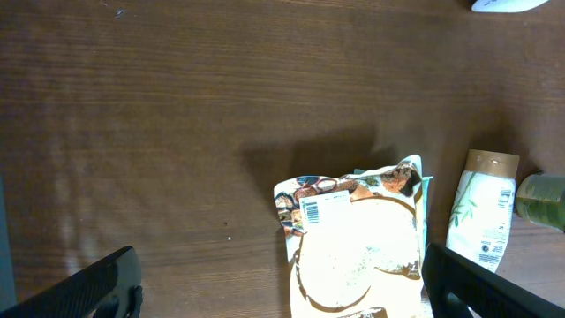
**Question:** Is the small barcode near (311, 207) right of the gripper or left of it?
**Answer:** right

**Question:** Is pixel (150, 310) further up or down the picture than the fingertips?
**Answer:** down

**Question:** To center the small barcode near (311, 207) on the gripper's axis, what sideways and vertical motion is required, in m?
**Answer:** right: 0.028 and down: 0.090

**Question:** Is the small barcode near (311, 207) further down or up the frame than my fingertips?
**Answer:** up

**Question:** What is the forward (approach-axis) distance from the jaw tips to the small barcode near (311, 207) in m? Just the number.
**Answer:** 0.160

